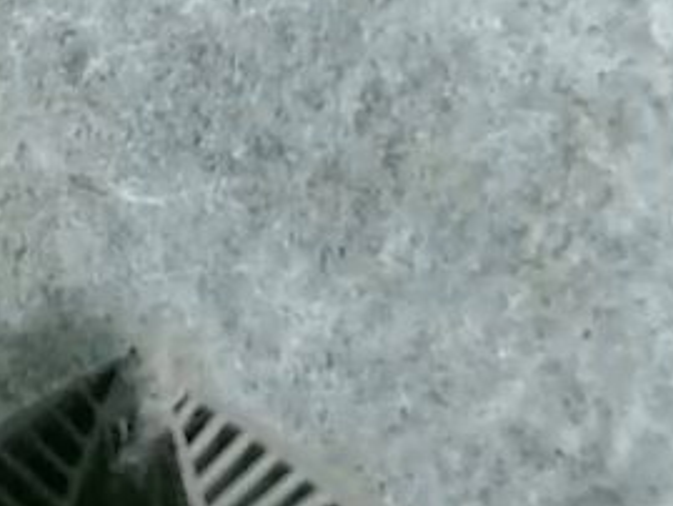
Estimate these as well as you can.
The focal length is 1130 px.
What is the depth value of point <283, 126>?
about 5.5 in
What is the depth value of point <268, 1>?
about 5.5 in
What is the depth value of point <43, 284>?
about 5.6 in
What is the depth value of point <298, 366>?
about 5.4 in
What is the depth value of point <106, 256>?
about 5.5 in
